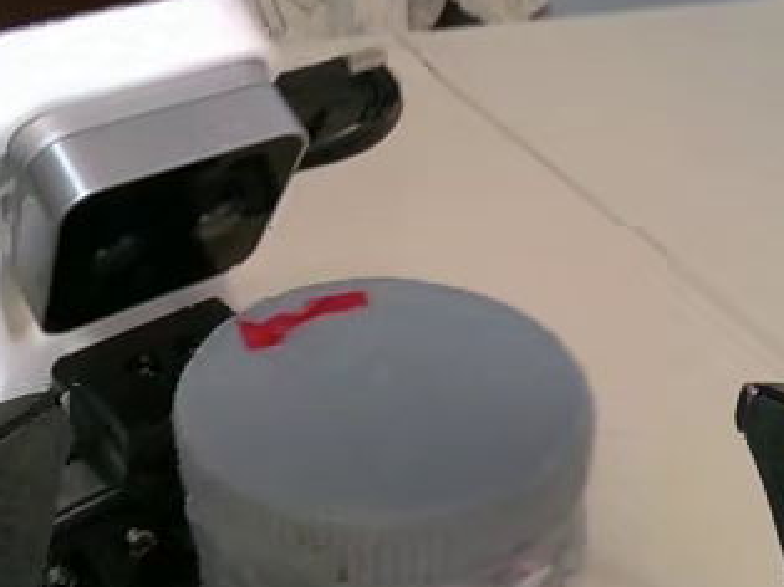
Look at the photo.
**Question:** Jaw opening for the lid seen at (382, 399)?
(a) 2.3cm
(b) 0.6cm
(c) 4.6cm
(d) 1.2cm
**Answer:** (c)

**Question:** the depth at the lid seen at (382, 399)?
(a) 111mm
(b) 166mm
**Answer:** (a)

